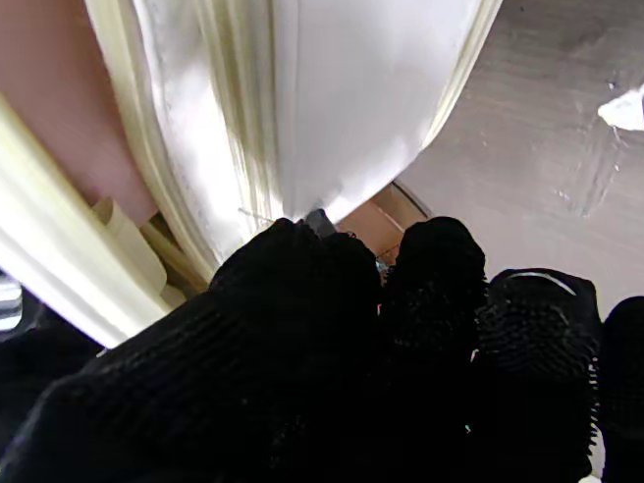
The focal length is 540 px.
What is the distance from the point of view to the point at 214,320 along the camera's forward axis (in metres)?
0.07

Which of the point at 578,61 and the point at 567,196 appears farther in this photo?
the point at 567,196

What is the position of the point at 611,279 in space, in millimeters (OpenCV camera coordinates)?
(111, 14, 198)

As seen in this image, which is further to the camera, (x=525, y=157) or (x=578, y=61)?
(x=525, y=157)

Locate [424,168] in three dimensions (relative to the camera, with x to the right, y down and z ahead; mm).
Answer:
(44, -31, 224)

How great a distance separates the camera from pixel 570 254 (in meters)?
0.20

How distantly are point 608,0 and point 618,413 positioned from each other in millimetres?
89

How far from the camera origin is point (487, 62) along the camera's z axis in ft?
0.51

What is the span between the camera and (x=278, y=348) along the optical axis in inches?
2.97

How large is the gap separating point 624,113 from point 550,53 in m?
0.03

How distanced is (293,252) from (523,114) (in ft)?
0.36

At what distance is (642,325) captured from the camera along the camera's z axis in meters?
0.10

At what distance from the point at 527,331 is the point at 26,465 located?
7.3 cm

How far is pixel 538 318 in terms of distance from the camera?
8.8 centimetres

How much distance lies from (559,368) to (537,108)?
0.10 meters

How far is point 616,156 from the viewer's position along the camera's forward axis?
0.15 m

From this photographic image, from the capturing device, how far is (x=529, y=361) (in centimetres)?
8.8

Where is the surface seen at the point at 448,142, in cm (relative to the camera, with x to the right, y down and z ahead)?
(4.8, -3.7, 19.9)

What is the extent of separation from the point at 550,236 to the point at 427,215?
68mm

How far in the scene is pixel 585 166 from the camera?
0.16 m
